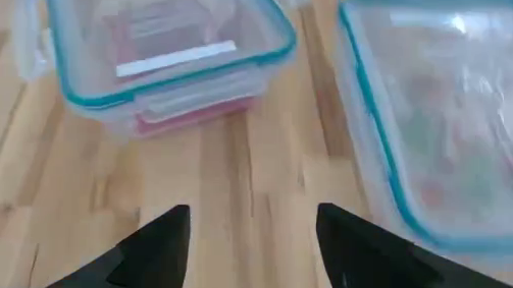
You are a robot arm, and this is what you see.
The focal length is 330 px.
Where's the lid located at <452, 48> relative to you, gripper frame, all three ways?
0.194 m to the right / 0.049 m up / 0.216 m forward
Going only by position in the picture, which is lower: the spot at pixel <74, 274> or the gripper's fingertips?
the spot at pixel <74, 274>
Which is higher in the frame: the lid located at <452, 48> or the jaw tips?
the lid located at <452, 48>
